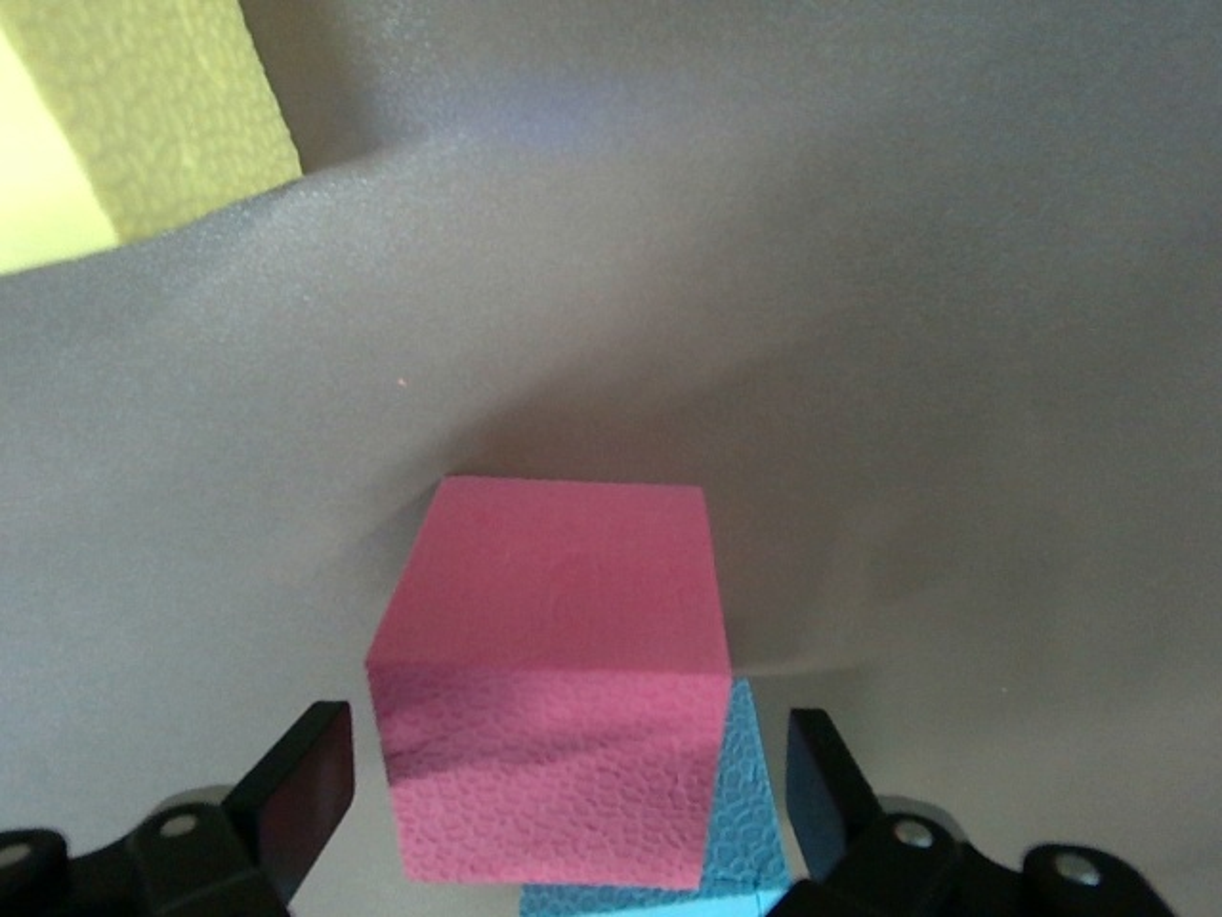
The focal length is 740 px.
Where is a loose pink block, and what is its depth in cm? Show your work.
Position in the image: (556, 673)
Edges: (368, 677), (729, 688)
Size in pixels = √((729 − 368)² + (688 − 677)²) = 361 px
Physical size ≈ 5.9 cm
Depth = focal length × physical size ÷ size in pixels = 740 × 5.9 ÷ 361 = 12.1 cm
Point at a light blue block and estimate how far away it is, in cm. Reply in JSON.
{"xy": [749, 828], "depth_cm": 16.6}
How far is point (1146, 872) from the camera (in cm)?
25.0
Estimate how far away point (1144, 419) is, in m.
0.17
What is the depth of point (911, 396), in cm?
16.2
